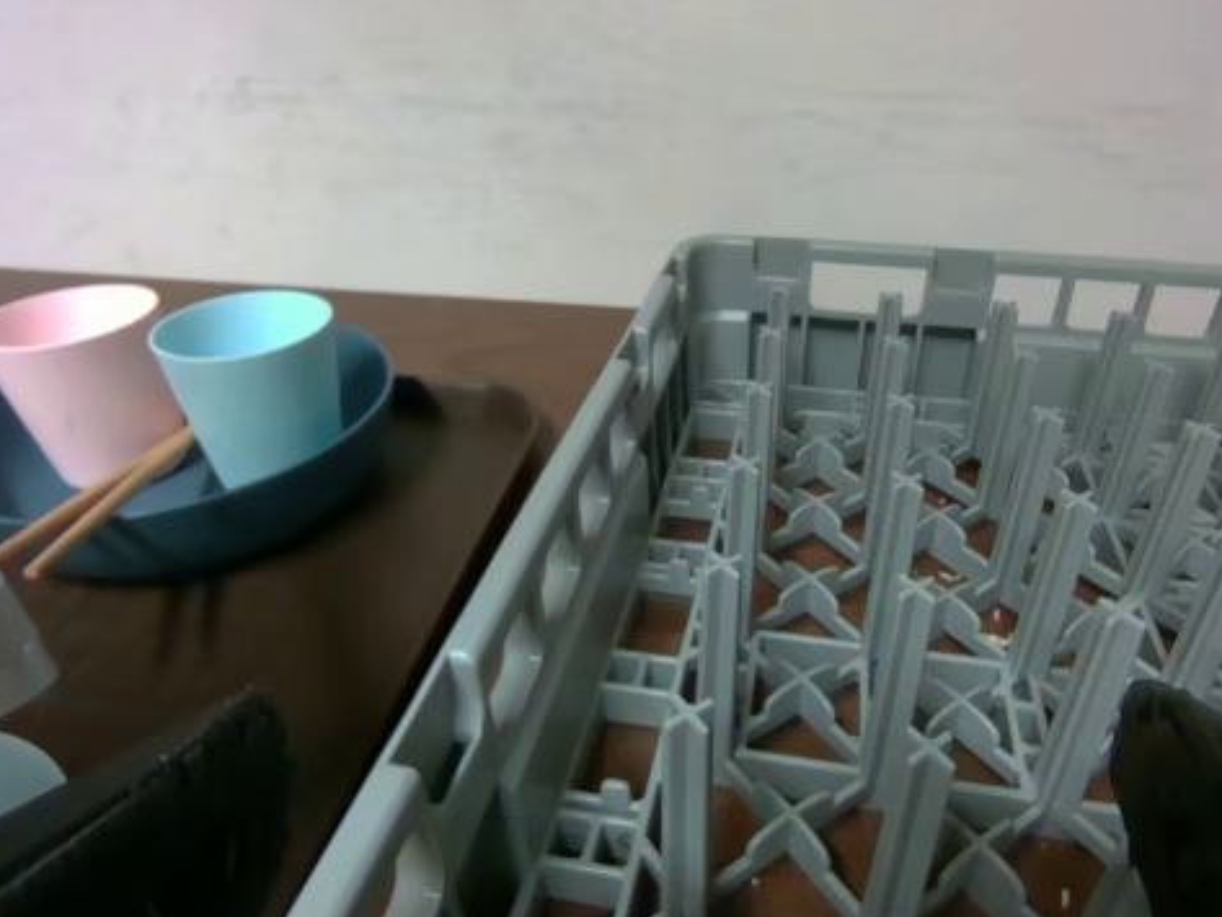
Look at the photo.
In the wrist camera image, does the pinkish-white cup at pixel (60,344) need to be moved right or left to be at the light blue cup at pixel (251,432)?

right

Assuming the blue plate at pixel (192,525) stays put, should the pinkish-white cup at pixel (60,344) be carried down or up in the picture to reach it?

down

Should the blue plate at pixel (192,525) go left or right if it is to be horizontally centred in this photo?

right

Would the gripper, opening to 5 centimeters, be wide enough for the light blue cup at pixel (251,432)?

No.

